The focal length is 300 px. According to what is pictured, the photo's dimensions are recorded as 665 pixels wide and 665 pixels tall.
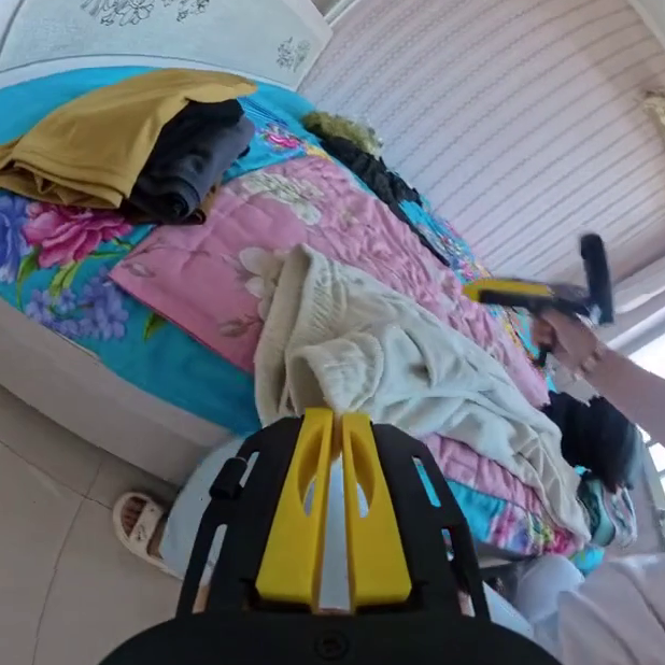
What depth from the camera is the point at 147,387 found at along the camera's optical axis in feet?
1.120

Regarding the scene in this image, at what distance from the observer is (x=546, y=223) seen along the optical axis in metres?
2.360

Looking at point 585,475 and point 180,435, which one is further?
point 585,475

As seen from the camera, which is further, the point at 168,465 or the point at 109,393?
the point at 168,465

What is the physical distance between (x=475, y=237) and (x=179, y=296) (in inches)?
112.55

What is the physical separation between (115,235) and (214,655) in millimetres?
440

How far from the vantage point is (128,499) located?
649 mm

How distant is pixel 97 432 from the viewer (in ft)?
1.343

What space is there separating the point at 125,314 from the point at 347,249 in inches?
18.47

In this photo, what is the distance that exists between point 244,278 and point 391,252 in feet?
1.845

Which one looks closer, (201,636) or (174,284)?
(201,636)

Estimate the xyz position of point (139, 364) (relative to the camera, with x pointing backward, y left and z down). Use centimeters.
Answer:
(-33.2, 23.8, 2.7)

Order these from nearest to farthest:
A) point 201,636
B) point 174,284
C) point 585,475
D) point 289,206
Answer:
point 201,636, point 174,284, point 289,206, point 585,475

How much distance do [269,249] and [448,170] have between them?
8.217 feet

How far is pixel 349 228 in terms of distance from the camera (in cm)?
77.6

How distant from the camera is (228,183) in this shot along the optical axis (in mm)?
531

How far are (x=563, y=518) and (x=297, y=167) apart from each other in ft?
4.452

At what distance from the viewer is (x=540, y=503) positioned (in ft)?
2.090

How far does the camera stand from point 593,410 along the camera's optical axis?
101.5 centimetres

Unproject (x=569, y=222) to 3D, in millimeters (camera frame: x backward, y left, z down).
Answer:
(-2278, -2149, -1170)

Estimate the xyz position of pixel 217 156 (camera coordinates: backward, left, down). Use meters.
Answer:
(-0.435, 0.178, -0.287)

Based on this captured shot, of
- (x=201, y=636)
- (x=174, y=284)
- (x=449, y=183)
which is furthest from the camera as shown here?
(x=449, y=183)

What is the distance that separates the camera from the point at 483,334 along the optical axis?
108.4 cm
